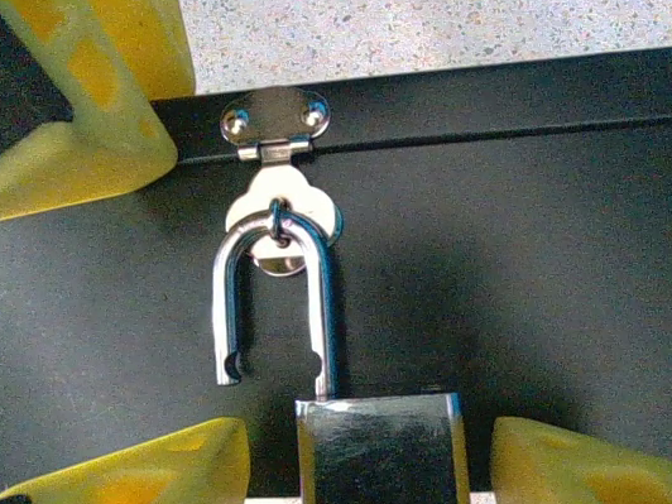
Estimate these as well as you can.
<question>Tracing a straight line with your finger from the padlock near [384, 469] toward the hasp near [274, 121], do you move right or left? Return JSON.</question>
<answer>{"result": "left"}</answer>
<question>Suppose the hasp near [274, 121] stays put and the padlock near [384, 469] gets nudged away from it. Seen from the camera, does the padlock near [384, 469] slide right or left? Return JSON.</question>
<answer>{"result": "right"}</answer>
